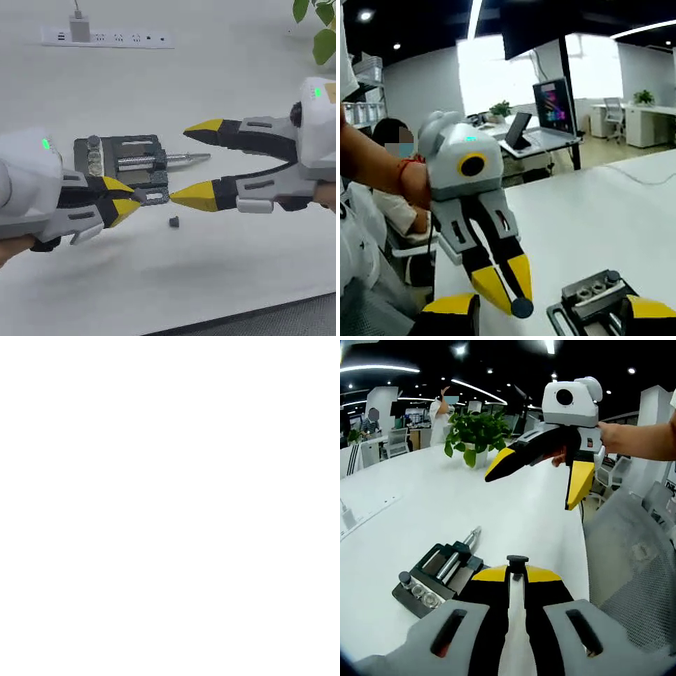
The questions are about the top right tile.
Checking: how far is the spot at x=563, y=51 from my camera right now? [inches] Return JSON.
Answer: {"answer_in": 32.7}
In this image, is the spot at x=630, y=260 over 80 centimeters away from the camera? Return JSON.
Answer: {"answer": false}
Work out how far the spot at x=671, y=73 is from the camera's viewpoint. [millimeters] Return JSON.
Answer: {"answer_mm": 4195}
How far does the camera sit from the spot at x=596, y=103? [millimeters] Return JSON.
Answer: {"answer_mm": 4268}
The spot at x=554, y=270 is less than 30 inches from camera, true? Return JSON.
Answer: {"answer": true}
